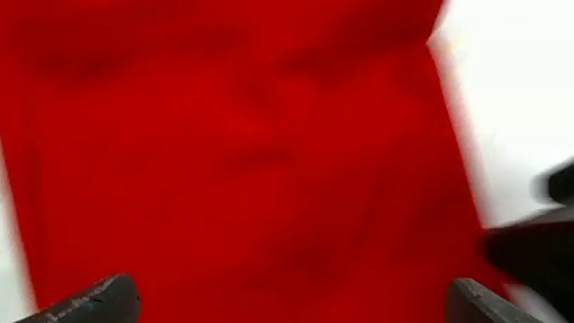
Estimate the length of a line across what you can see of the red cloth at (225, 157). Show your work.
Real span ≈ 20.5 cm
Opposite edges: (17, 204), (445, 109)
Span in the image = √((445 − 17)² + (204 − 109)²) = 438 px
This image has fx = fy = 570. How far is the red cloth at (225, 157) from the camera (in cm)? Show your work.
Depth = focal length × real span / span in the image = 570 × 20.5 / 438 = 26.7 cm
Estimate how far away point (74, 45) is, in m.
0.25
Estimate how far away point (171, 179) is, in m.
0.24
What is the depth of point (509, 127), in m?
0.30
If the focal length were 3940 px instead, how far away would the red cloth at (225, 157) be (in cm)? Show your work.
Depth = focal length × real span / span in the image = 3940 × 20.5 / 438 = 184.4 cm
